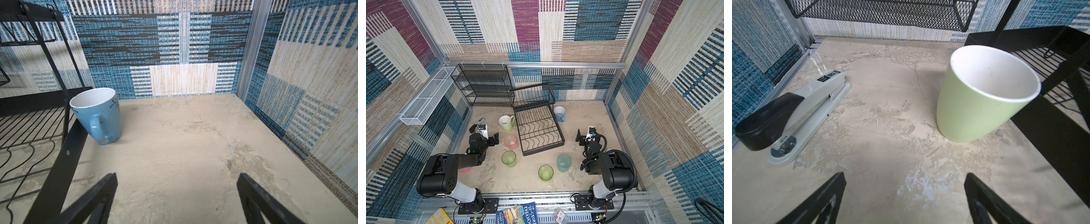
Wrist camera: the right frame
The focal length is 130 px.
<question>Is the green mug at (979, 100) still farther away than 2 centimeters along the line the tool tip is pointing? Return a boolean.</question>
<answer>True</answer>
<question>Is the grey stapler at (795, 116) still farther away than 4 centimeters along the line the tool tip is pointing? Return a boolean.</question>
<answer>True</answer>
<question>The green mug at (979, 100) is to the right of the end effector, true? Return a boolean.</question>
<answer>True</answer>
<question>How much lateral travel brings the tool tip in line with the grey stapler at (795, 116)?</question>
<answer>13.6 centimeters to the left, roughly.</answer>
